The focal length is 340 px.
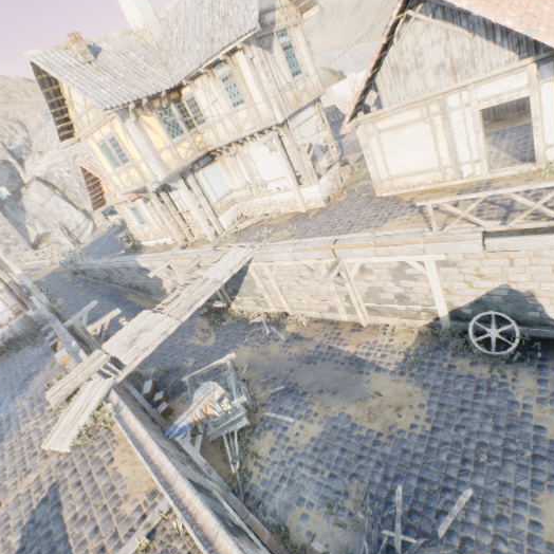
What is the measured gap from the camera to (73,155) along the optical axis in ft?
158

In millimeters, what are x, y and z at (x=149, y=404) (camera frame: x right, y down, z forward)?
(-5050, 5002, 13561)

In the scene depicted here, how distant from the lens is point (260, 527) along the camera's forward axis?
26.8 feet

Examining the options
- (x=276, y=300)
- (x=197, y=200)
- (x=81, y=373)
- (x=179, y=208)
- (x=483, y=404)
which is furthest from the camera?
(x=179, y=208)

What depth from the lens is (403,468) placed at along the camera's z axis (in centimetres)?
826

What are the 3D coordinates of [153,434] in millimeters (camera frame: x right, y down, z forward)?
(-3584, 4530, 9998)

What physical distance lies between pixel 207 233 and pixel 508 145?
12.8 meters

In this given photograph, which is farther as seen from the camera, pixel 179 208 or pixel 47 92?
pixel 179 208

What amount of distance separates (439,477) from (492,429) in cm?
169

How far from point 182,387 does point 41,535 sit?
7404mm

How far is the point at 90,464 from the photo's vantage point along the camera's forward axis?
7891 mm

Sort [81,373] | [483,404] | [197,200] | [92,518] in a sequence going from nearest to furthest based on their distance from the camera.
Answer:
1. [92,518]
2. [483,404]
3. [81,373]
4. [197,200]

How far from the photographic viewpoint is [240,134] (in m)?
14.2

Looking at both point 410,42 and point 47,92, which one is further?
point 47,92

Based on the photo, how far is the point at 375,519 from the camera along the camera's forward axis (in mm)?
7675

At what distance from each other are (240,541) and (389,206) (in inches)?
413

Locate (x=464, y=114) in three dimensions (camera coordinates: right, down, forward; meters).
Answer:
(5.63, -4.89, 10.03)

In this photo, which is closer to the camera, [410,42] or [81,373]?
[410,42]

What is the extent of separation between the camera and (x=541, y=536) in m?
6.42

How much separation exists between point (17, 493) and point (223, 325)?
9746mm

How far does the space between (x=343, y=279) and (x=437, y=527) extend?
21.7 feet

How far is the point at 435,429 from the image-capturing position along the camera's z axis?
866 centimetres

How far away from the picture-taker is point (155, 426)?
11.4 metres
